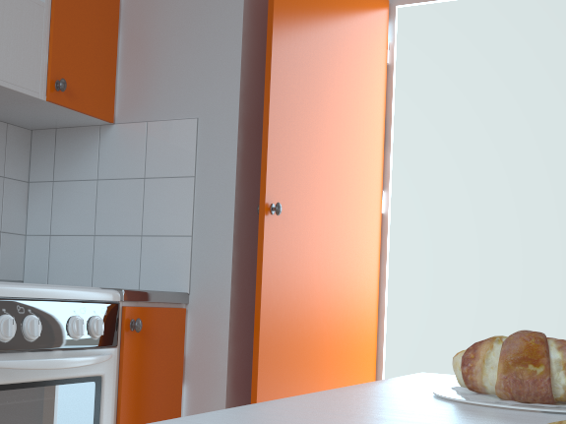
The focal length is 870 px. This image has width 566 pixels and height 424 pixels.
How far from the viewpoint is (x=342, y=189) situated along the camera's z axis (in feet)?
10.1

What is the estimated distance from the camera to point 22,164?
2.97 metres

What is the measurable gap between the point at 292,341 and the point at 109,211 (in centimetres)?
74

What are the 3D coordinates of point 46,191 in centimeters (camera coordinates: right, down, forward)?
(-81, -7, 296)

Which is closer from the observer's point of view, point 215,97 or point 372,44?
point 215,97

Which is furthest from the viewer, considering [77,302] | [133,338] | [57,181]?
[57,181]

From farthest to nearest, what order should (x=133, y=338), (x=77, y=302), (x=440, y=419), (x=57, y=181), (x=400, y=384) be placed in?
(x=57, y=181) → (x=133, y=338) → (x=77, y=302) → (x=400, y=384) → (x=440, y=419)

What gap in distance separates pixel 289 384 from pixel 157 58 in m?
1.13

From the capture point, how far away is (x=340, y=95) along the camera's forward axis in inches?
121

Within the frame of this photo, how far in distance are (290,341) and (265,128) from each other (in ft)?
2.19

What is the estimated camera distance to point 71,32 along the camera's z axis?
266 cm

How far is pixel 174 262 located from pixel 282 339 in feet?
1.35

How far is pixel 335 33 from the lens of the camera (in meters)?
3.03

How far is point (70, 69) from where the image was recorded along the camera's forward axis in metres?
2.65

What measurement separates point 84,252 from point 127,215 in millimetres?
206

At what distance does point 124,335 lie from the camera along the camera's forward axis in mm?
2360

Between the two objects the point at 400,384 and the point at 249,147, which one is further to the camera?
the point at 249,147

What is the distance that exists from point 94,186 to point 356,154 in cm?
95

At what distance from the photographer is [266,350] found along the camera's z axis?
2.59 m

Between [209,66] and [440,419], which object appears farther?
[209,66]

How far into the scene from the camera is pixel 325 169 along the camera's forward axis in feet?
9.70

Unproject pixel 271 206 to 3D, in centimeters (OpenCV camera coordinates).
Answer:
(-4, -2, 263)

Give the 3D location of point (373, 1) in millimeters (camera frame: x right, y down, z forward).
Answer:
(330, -778, 3324)
